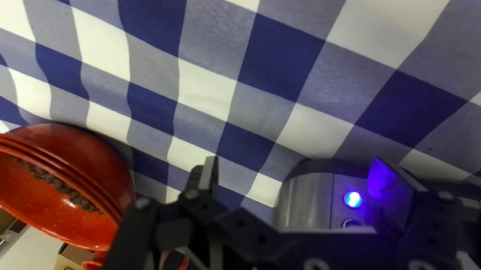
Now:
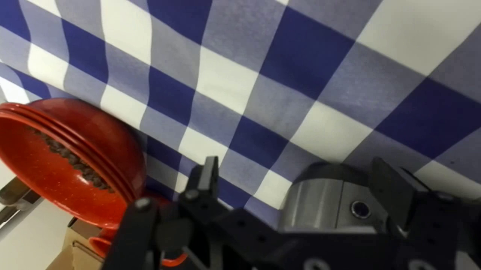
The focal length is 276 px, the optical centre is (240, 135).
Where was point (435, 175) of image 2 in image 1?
[417, 162]
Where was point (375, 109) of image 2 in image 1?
[353, 105]
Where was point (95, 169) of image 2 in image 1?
[81, 191]
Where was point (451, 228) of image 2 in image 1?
on the gripper
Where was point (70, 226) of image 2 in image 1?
[60, 253]
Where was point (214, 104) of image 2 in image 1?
[197, 114]
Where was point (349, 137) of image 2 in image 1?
[331, 134]
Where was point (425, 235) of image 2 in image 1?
on the gripper
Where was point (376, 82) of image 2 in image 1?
[350, 78]
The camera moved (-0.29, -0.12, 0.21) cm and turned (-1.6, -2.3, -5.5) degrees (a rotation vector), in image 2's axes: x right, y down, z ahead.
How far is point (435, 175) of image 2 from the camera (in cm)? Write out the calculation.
In image 1: (417, 162)
Lens distortion: small
Without the rotation = (417, 162) rotated by (1.6, 2.3, 5.5) degrees = (429, 173)
Shift in x = 429 - 435 = -6 px, too small to triangulate
Depth by eye ~ 18.0 cm
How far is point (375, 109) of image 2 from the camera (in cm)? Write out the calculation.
In image 1: (353, 105)
Lens distortion: small
Without the rotation = (353, 105) rotated by (1.6, 2.3, 5.5) degrees = (369, 108)
Shift in x = 369 - 375 = -6 px, too small to triangulate
Depth by eye ~ 16.7 cm
